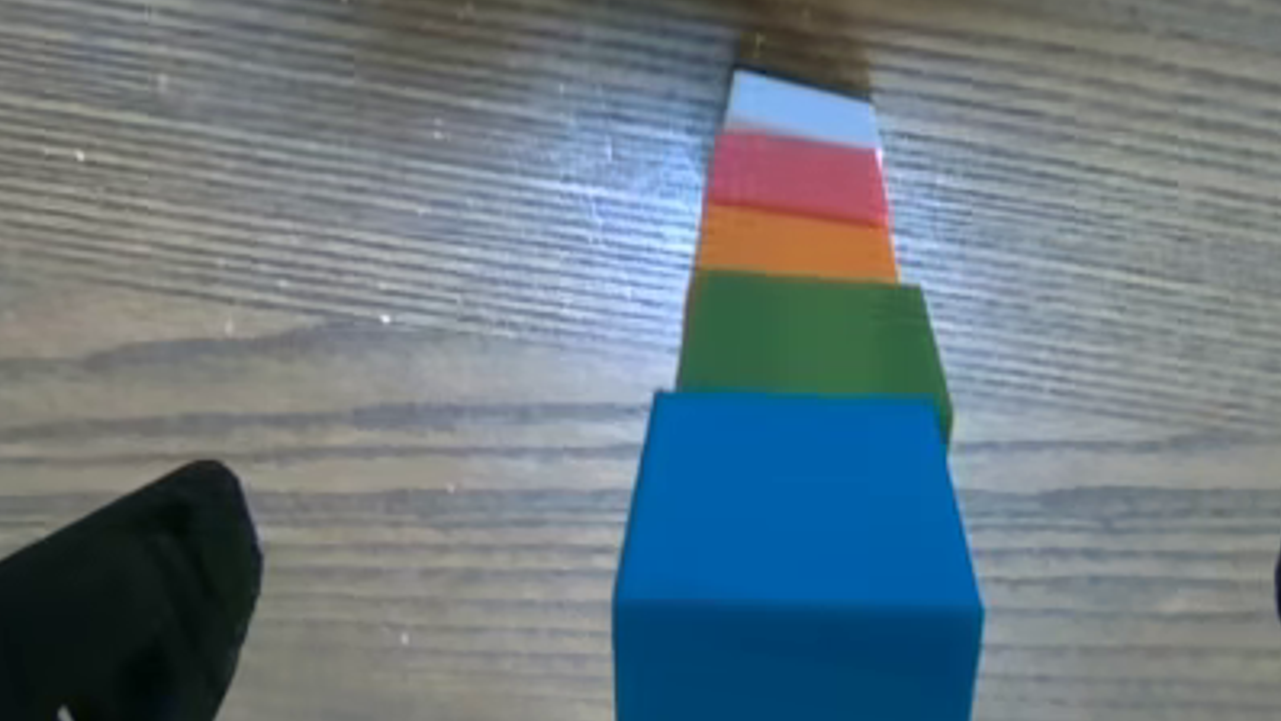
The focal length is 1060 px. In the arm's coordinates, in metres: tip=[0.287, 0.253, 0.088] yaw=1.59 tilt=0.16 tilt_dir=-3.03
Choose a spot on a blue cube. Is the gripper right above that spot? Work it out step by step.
Blue cube: pixel (796, 597)
Going straight down, the gripper lands at: (764, 527)
Error right in the image ≈ 0.003 m
Error up in the image ≈ 0.008 m, ignoring height (the point only appears below the landing spot because of the viewpoint)
Image right, in the arm's axes = (cos(yaw), sin(yaw)) = (cos(1.59), sin(1.59)) = (-0.019, 1.000)
Image up, in the arm's axes = (-sin(yaw), cos(yaw)) = (-1.000, -0.019)
Move = error right * image right + error up * image up = 0.003 * (-0.019, 1.000) + 0.008 * (-1.000, -0.019) = (-0.008, 0.003) m
New position = tip + move = (0.287, 0.253) + (-0.008, 0.003) = (0.279, 0.256) m
Distance to move = sqrt((-0.008)^2 + 0.003^2) = 0.009 m
Lined up (within 0.02 m)? 0.009 < 0.02, so yes
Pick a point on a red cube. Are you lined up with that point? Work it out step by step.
Red cube: pixel (796, 178)
Going straight down, the gripper lands at: (764, 527)
Error right in the image ≈ 0.003 m
Error up in the image ≈ 0.014 m
Image right, in the arm's axes = (cos(yaw), sin(yaw)) = (cos(1.59), sin(1.59)) = (-0.019, 1.000)
Image up, in the arm's axes = (-sin(yaw), cos(yaw)) = (-1.000, -0.019)
Move = error right * image right + error up * image up = 0.003 * (-0.019, 1.000) + 0.014 * (-1.000, -0.019) = (-0.014, 0.003) m
New position = tip + move = (0.287, 0.253) + (-0.014, 0.003) = (0.273, 0.256) m
Distance to move = sqrt((-0.014)^2 + 0.003^2) = 0.014 m
Lined up (within 0.02 m)? 0.014 < 0.02, so yes
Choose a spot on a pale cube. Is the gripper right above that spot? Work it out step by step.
Pale cube: pixel (796, 107)
Going straight down, the gripper lands at: (764, 527)
Error right in the image ≈ 0.003 m
Error up in the image ≈ 0.017 m
Image right, in the arm's axes = (cos(yaw), sin(yaw)) = (cos(1.59), sin(1.59)) = (-0.019, 1.000)
Image up, in the arm's axes = (-sin(yaw), cos(yaw)) = (-1.000, -0.019)
Move = error right * image right + error up * image up = 0.003 * (-0.019, 1.000) + 0.017 * (-1.000, -0.019) = (-0.017, 0.003) m
New position = tip + move = (0.287, 0.253) + (-0.017, 0.003) = (0.270, 0.256) m
Distance to move = sqrt((-0.017)^2 + 0.003^2) = 0.017 m
Lined up (within 0.02 m)? 0.017 < 0.02, so yes
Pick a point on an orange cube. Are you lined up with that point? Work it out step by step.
Orange cube: pixel (796, 246)
Going straight down, the gripper lands at: (764, 527)
Error right in the image ≈ 0.003 m
Error up in the image ≈ 0.013 m
Image right, in the arm's axes = (cos(yaw), sin(yaw)) = (cos(1.59), sin(1.59)) = (-0.019, 1.000)
Image up, in the arm's axes = (-sin(yaw), cos(yaw)) = (-1.000, -0.019)
Move = error right * image right + error up * image up = 0.003 * (-0.019, 1.000) + 0.013 * (-1.000, -0.019) = (-0.013, 0.003) m
New position = tip + move = (0.287, 0.253) + (-0.013, 0.003) = (0.274, 0.256) m
Distance to move = sqrt((-0.013)^2 + 0.003^2) = 0.013 m
Lined up (within 0.02 m)? 0.013 < 0.02, so yes
